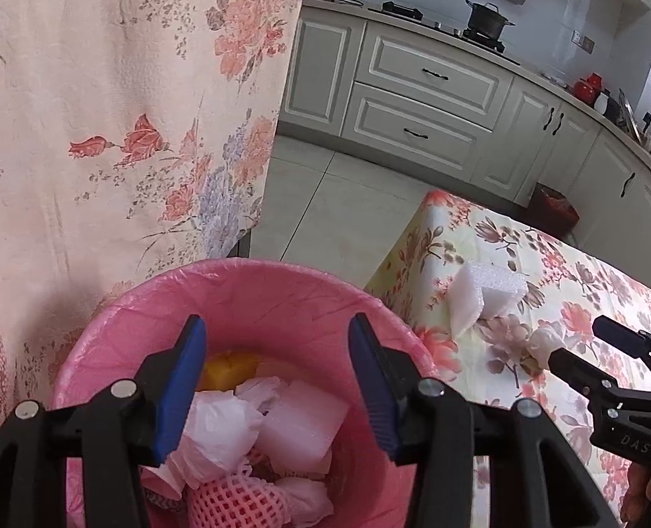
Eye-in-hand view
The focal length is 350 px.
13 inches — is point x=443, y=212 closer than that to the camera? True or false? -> False
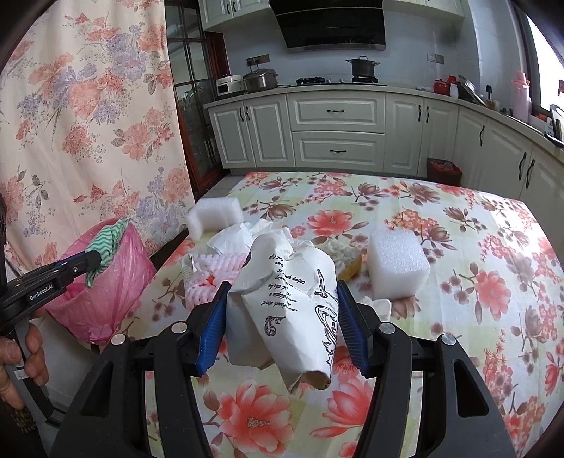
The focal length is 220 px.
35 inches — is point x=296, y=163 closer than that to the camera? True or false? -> False
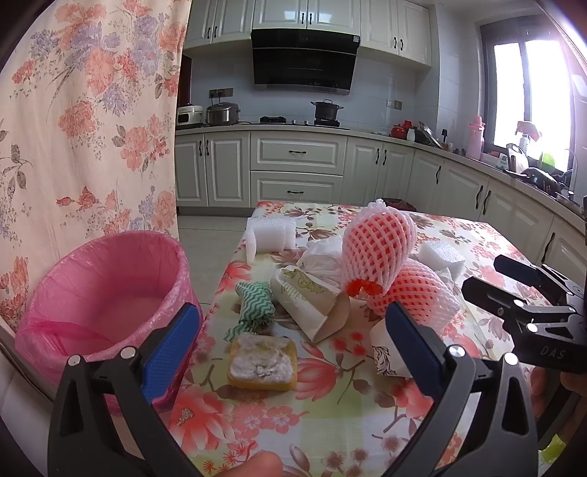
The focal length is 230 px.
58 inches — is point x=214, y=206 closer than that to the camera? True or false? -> False
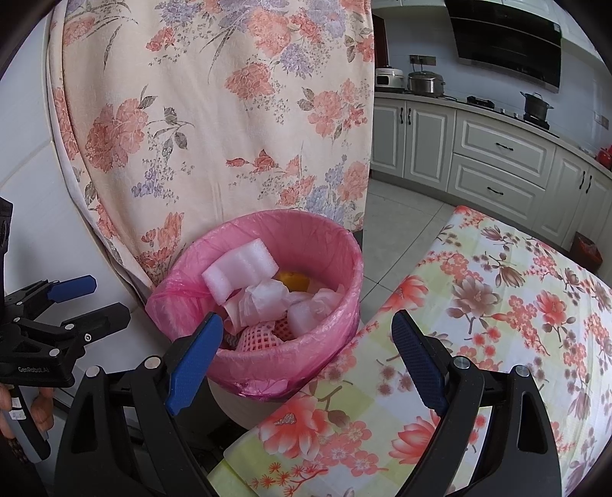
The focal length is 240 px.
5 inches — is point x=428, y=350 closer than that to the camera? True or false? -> True
